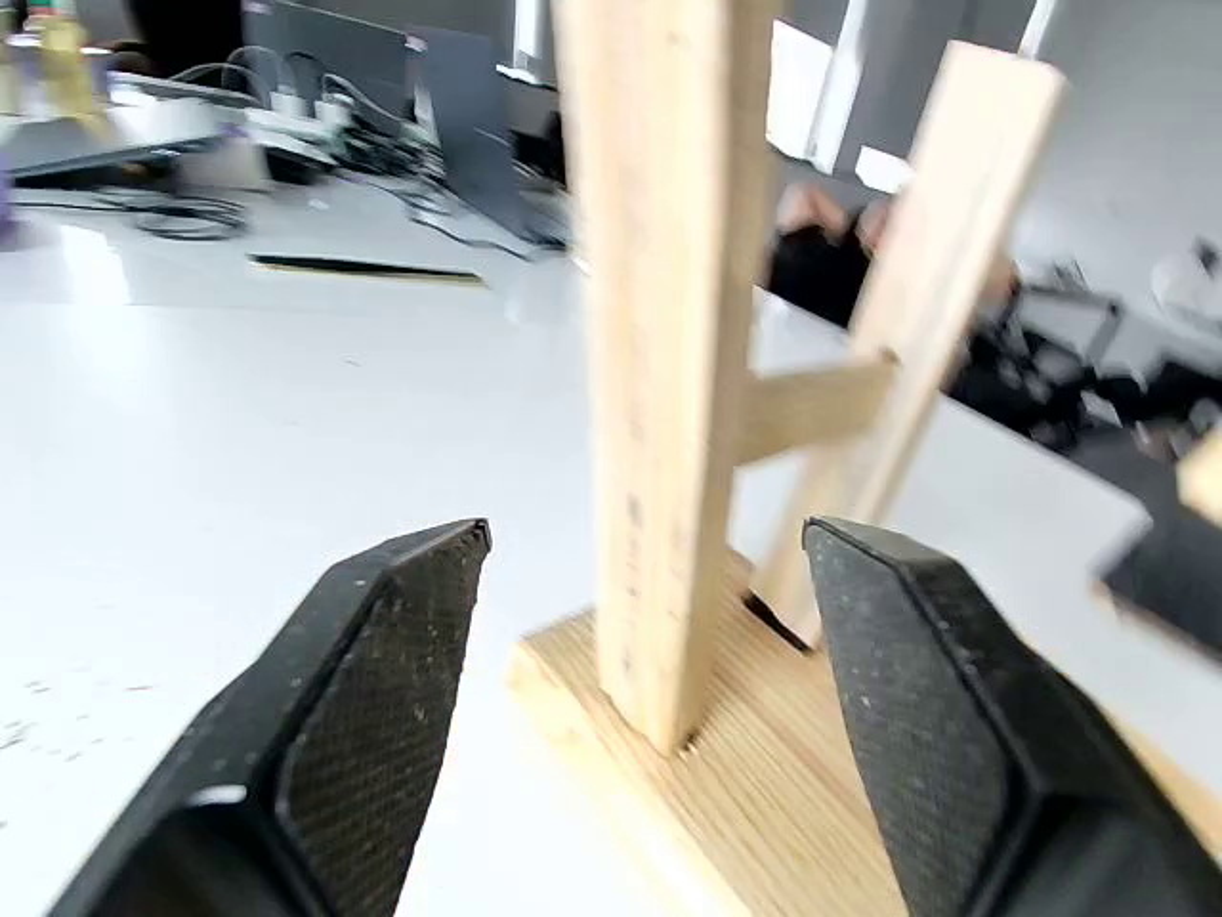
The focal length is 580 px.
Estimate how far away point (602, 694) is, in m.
0.204
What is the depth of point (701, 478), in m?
0.134
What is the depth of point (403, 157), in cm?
109.5
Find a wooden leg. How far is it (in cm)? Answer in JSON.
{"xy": [978, 144], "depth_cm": 16.3}
